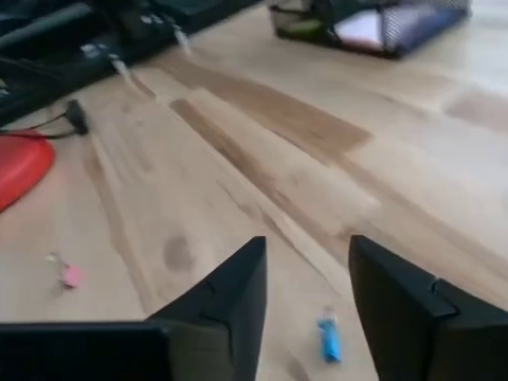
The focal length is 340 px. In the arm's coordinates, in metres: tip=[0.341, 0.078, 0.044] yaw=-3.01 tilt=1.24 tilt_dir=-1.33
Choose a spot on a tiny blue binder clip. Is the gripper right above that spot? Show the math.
Tiny blue binder clip: at (327, 323)
Spot straight below the gripper: (347, 331)
Gap right in the image ≈ -0.008 m
Gap up in the image ≈ 0.004 m
Image right, in the arm's axes = (cos(yaw), sin(yaw)) = (cos(-3.01), sin(-3.01)) = (-0.991, -0.131)
Image up, in the arm's axes = (-sin(yaw), cos(yaw)) = (0.131, -0.991)
Move = gap right × image right + gap up × image up = -0.008 × (-0.991, -0.131) + 0.004 × (0.131, -0.991) = (0.008, -0.003) m
Goal = tip + move = (0.341, 0.078) + (0.008, -0.003) = (0.349, 0.075) m
Distance to move = √(0.008² + (-0.003)²) = 0.009 m
Lined up (within 0.02 m)? 0.009 < 0.02, so yes
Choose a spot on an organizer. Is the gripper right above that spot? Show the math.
Organizer: at (383, 28)
Spot straight below the gripper: (347, 331)
Gap right in the image ≈ 0.075 m
Gap up in the image ≈ 0.256 m
Image right, in the arm's axes = (cos(yaw), sin(yaw)) = (cos(-3.01), sin(-3.01)) = (-0.991, -0.131)
Image up, in the arm's axes = (-sin(yaw), cos(yaw)) = (0.131, -0.991)
Move = gap right × image right + gap up × image up = 0.075 × (-0.991, -0.131) + 0.256 × (0.131, -0.991) = (-0.041, -0.264) m
Goal = tip + move = (0.341, 0.078) + (-0.041, -0.264) = (0.300, -0.186) m
Distance to move = √((-0.041)² + (-0.264)²) = 0.267 m
Lined up (within 0.02 m)? 0.267 ≥ 0.02, so no
